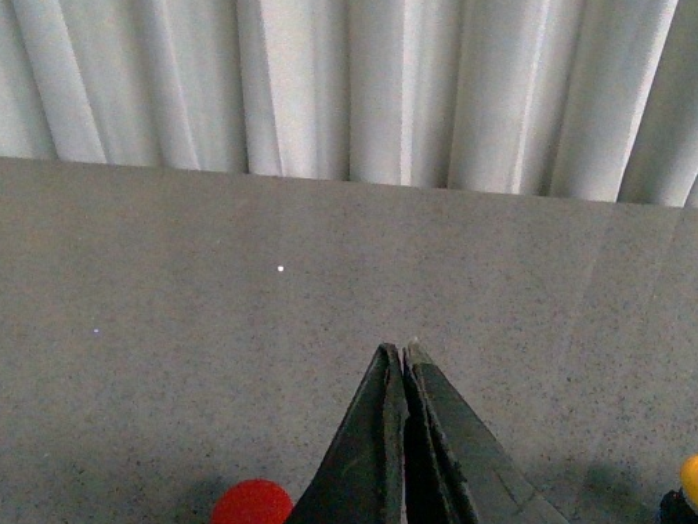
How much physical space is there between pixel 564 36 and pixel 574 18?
20 millimetres

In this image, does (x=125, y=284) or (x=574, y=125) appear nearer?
(x=125, y=284)

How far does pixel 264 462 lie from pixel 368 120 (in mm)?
440

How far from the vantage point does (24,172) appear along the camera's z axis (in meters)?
0.738

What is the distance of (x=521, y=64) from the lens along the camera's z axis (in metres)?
0.595

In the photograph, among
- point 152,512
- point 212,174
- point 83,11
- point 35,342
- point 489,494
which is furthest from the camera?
point 212,174

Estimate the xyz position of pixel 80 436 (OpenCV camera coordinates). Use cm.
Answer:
(-17.6, 11.4, 36.3)

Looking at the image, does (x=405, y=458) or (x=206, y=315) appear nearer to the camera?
(x=405, y=458)

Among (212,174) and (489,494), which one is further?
(212,174)

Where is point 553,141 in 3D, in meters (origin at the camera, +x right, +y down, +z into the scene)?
(0.251, -0.148, 0.672)

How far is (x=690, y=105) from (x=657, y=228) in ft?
0.461

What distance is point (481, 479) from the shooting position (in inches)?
2.66

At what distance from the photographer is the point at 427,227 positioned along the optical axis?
0.627 meters

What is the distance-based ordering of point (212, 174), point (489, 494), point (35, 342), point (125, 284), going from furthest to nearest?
point (212, 174)
point (125, 284)
point (35, 342)
point (489, 494)

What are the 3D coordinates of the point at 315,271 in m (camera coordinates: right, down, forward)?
(-0.033, 0.009, 0.543)

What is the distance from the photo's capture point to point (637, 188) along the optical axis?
0.685m

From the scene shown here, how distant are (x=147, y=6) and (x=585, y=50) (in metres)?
0.485

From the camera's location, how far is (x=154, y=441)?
14.20 inches

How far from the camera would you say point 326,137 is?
71.6 centimetres

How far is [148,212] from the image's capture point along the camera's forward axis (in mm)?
647

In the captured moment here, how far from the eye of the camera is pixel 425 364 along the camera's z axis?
3.67 inches

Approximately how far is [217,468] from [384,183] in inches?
18.16

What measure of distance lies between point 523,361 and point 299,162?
407 millimetres
